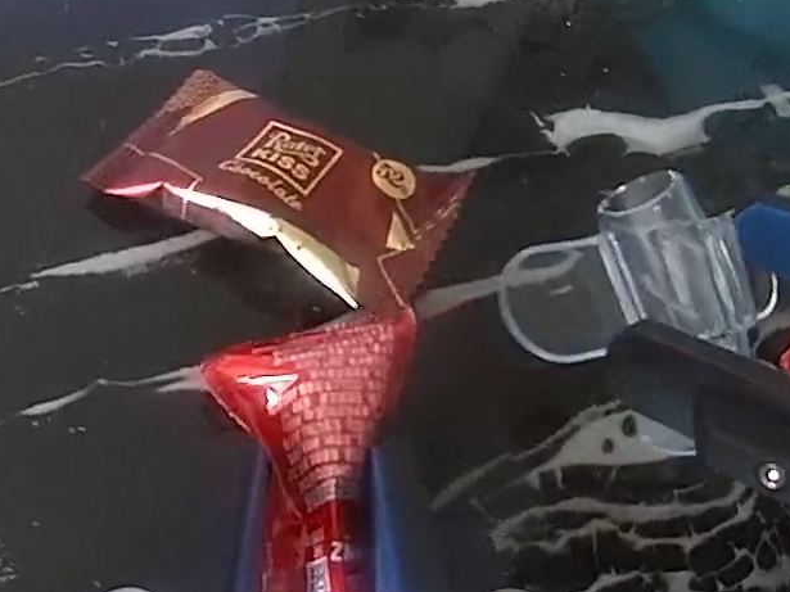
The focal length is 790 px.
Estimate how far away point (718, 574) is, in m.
0.134
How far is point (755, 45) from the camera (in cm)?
22.0
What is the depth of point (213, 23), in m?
0.188
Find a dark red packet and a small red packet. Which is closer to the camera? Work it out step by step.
Dark red packet: at (219, 157), depth ≈ 15.5 cm
Small red packet: at (312, 394), depth ≈ 12.0 cm
Comparison: 12.0 < 15.5
Closer to the camera: small red packet
